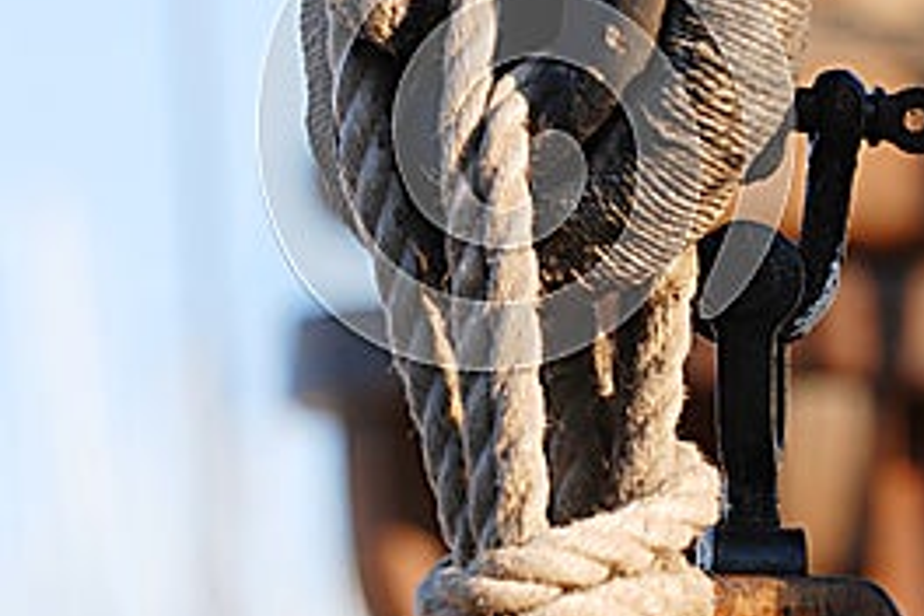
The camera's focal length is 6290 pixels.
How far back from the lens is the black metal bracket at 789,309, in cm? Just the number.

205.8

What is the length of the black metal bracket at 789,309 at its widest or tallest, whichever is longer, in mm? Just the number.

169

